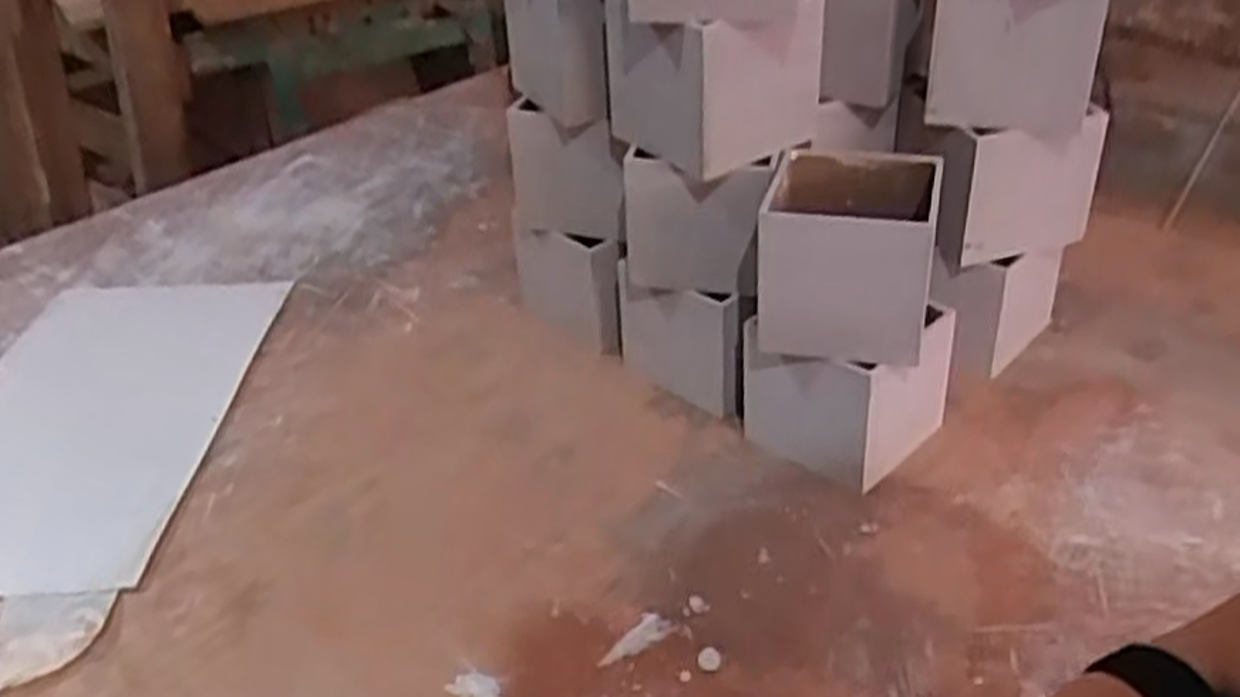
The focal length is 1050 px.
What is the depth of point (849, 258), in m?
0.691
